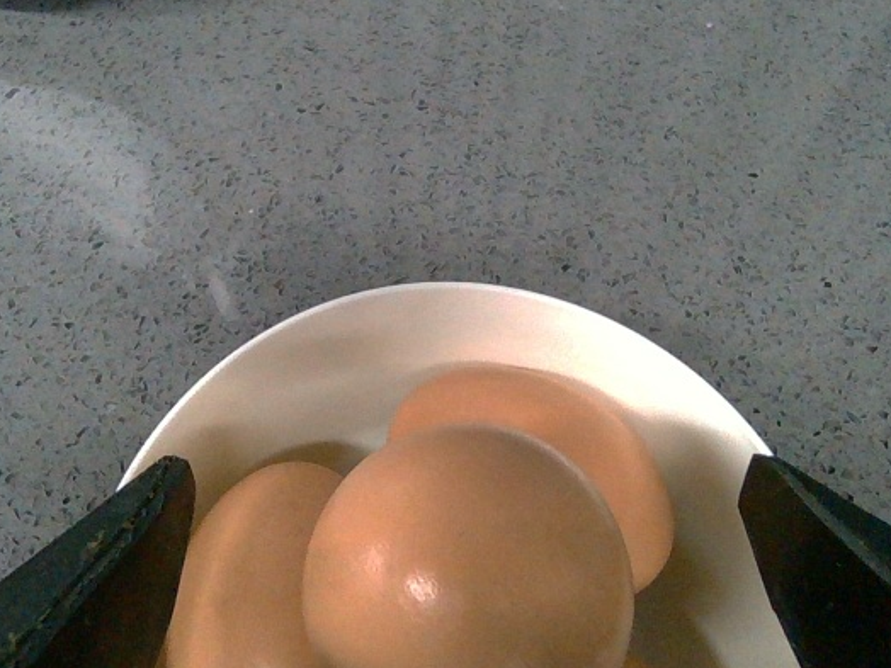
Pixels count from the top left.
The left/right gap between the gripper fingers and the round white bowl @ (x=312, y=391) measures 2.5 cm left.
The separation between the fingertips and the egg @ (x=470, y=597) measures 2.9 cm.
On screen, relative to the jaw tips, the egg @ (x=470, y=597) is lower.
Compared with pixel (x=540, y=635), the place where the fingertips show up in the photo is higher.
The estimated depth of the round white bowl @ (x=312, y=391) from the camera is 13.2 cm.
